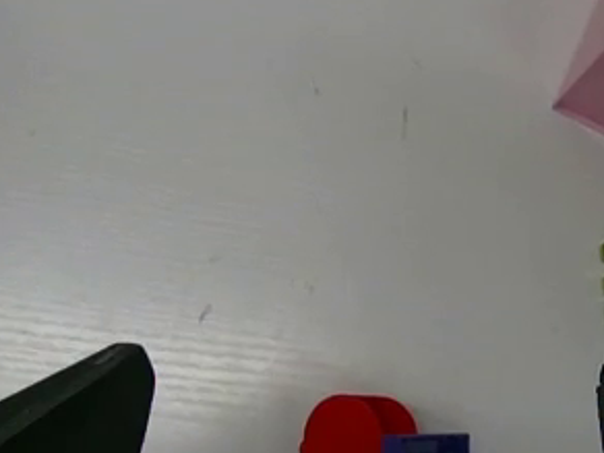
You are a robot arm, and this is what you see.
**Given 1000 millimetres, is the surface at (501, 9) nearer the camera than that?**
Yep

**Given 200 millimetres, is the surface at (189, 191) nearer the camera than that?**
Nope

**Given 800 millimetres, is the surface at (222, 27) nearer the camera than that?**
Yep

**Given 200 millimetres, is the surface at (292, 137) nearer the camera than that?**
Nope

**Given 670 millimetres, is the surface at (563, 365) nearer the camera than that?**
Yep

**Given 800 millimetres, is the surface at (280, 292) nearer the camera than that?**
Yep

**Tell me the distance from the viewpoint to the surface at (280, 371). Report lengths in mm.**
373 millimetres

**How long would a straight line from the surface at (501, 9) to the surface at (280, 292) be, in mm?**
187 millimetres

